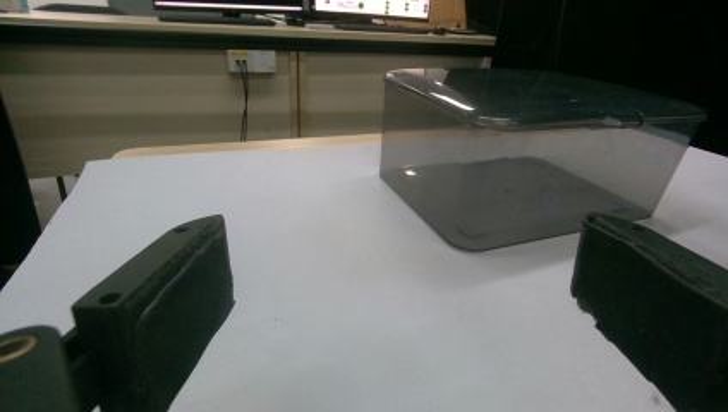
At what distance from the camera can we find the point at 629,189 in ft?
0.988

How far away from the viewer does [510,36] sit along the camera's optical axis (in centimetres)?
134.1

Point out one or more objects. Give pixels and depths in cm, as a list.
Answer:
- socket (248,59): 133.2 cm
- box (531,155): 24.1 cm

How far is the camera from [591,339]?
0.206 metres

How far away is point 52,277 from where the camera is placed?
22.2 cm

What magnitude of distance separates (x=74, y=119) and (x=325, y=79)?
0.893m

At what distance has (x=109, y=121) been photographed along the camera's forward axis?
4.202 feet

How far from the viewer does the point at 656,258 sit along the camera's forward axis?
2.84 inches

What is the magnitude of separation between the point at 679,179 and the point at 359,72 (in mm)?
1296

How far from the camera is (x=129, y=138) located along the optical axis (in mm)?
1330

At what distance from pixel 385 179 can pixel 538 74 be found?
0.191m

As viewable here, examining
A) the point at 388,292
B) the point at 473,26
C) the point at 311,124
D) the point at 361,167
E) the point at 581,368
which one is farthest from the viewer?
the point at 473,26

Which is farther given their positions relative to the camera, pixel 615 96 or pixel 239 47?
pixel 239 47

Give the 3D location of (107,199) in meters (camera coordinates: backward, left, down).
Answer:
(-0.309, 0.214, -0.005)

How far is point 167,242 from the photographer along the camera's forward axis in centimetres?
7.7

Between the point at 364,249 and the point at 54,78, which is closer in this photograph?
the point at 364,249

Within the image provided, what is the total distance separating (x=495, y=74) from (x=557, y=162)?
5.83 inches

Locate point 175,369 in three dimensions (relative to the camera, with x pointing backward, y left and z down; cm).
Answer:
(-6.9, 3.5, 3.1)
